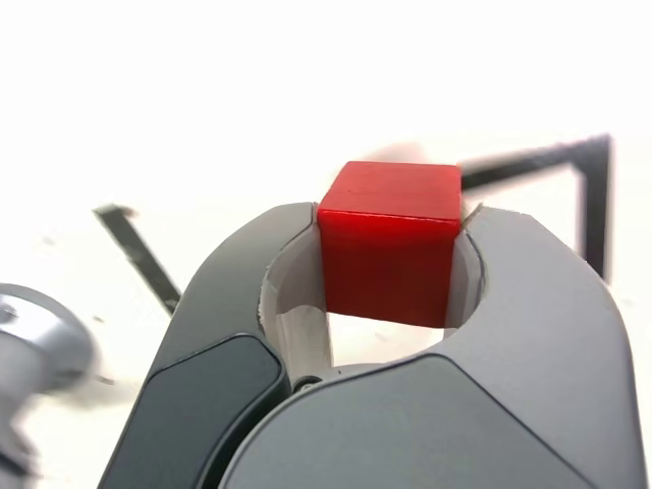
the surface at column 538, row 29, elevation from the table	0.0 centimeters
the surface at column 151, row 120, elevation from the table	0.0 centimeters
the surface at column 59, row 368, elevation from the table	1.9 centimeters
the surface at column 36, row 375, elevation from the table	3.2 centimeters
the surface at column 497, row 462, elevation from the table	17.8 centimeters
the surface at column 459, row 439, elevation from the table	17.5 centimeters
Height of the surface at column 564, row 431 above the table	17.4 centimeters
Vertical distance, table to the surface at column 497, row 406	17.0 centimeters
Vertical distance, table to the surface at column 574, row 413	17.1 centimeters
